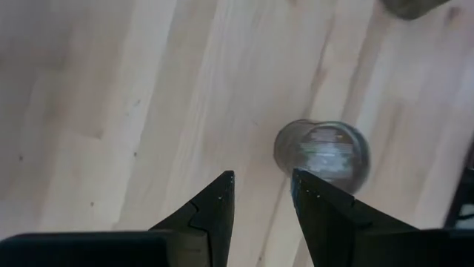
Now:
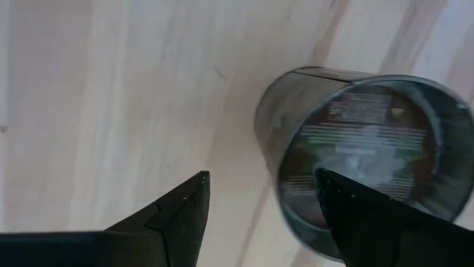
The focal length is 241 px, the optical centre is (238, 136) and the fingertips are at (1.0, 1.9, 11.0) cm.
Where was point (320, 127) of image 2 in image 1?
[308, 143]
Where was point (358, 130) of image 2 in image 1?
[325, 144]
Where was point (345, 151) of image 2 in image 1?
[320, 155]
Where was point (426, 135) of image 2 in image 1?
[353, 146]
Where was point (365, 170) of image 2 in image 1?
[330, 164]
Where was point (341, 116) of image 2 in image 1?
[317, 139]
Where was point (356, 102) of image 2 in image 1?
[322, 133]
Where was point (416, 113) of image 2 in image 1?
[347, 136]
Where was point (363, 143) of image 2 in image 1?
[328, 151]
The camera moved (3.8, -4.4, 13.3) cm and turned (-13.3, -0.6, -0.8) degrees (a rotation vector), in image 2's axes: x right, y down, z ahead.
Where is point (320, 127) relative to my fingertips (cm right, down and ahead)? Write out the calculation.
In image 1: (308, 143)
Lens distortion: small
Corrected for the turn = (308, 143) rotated by (13.3, 0.6, 0.8) degrees = (312, 87)
Shift in y = 87 - 127 = -40 px
Pixels from centre = 87 - 136 = -49 px
Depth = (focal length × move down - pixels from centre × move ahead) / shift = (241 × (-4.4) - (-49) × 13.3) / (-40) = (-1060.4 - (-651.7)) / (-40) = -408.7 / (-40) = 10.2 cm
Right of the camera = (x - centre x) × depth / focal length = (320 - 238) × 10.2 / 241 = 3.5 cm
Down from the camera = (y - centre y) × depth / focal length = (127 - 136) × 10.2 / 241 = -0.4 cm
From the fingertips = (right, down, depth) - fingertips = (3.5, -0.4, 10.2) - (1.0, 1.9, 11.0) = (2.5, -2.3, -0.8) cm
Between the fingers? no
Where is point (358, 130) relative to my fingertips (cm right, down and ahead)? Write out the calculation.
In image 1: (325, 144)
Lens distortion: small
Corrected for the turn = (325, 144) rotated by (13.3, 0.6, 0.8) degrees = (330, 89)
Shift in y = 89 - 130 = -41 px
Pixels from centre = 89 - 136 = -47 px
Depth = (focal length × move down - pixels from centre × move ahead) / shift = (241 × (-4.4) - (-47) × 13.3) / (-41) = (-1060.4 - (-625.1)) / (-41) = -435.3 / (-41) = 10.6 cm
Right of the camera = (x - centre x) × depth / focal length = (358 - 238) × 10.6 / 241 = 5.3 cm
Down from the camera = (y - centre y) × depth / focal length = (130 - 136) × 10.6 / 241 = -0.3 cm
From the fingertips = (right, down, depth) - fingertips = (5.3, -0.3, 10.6) - (1.0, 1.9, 11.0) = (4.3, -2.2, -0.4) cm
Between the fingers? no
